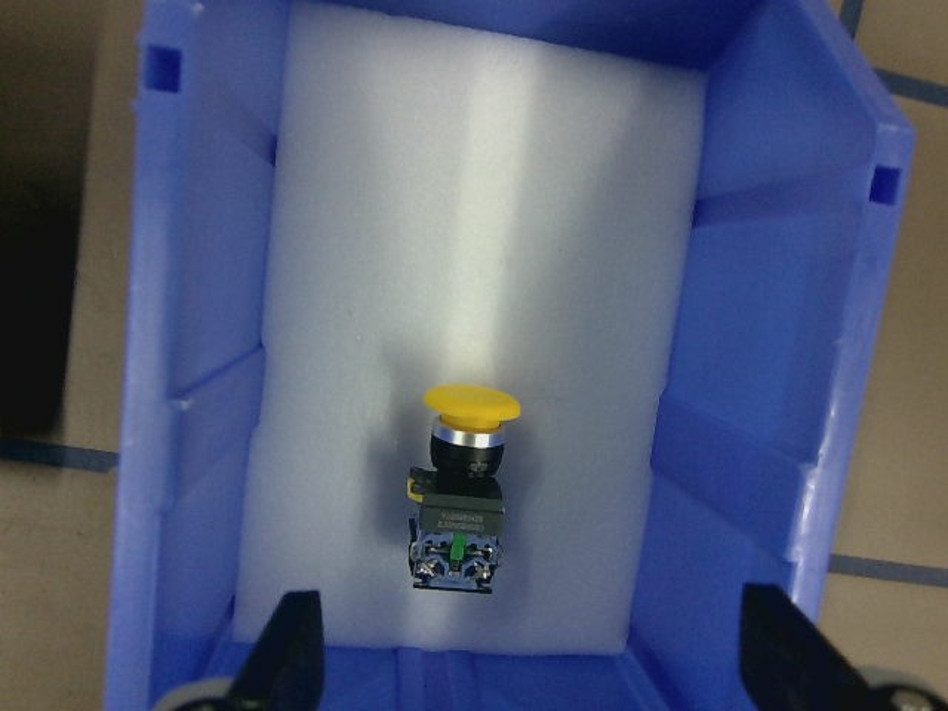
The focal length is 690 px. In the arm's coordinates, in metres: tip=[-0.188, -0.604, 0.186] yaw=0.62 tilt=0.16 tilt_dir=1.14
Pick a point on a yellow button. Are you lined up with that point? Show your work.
Yellow button: pixel (467, 480)
Going straight down, the gripper lands at: (469, 495)
Gap right in the image ≈ 0.000 m
Gap up in the image ≈ 0.005 m
Image right, in the arm's axes = (cos(yaw), sin(yaw)) = (cos(0.62), sin(0.62)) = (0.814, 0.581)
Image up, in the arm's axes = (-sin(yaw), cos(yaw)) = (-0.581, 0.814)
Move = gap right * image right + gap up * image up = 0.000 * (0.814, 0.581) + 0.005 * (-0.581, 0.814) = (-0.003, 0.004) m
Goal = tip + move = (-0.188, -0.604) + (-0.003, 0.004) = (-0.191, -0.600) m
Distance to move = sqrt((-0.003)^2 + 0.004^2) = 0.005 m
Lined up (within 0.02 m)? 0.005 < 0.02, so yes
